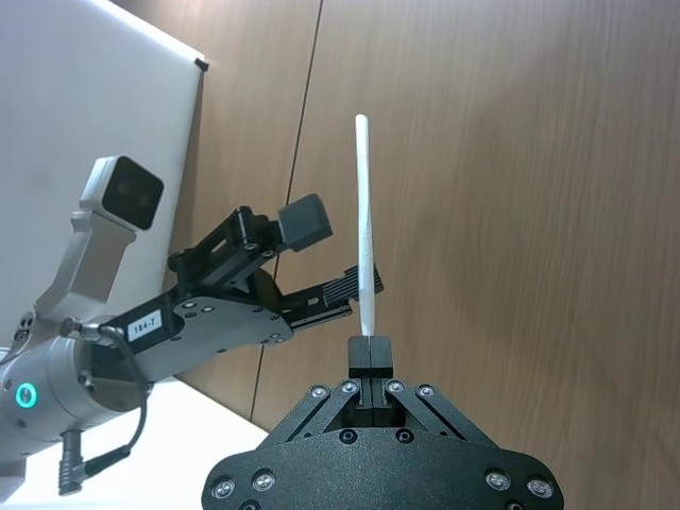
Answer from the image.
Operator: Which one is deeper in the image, point (253, 20) or point (71, 37)?
Robot: Point (253, 20).
Operator: From the camera, how far is point (546, 111)?
Robot: 0.458 meters.
Operator: Is point (39, 183) or point (392, 282) the nearer one?
Robot: Point (392, 282).
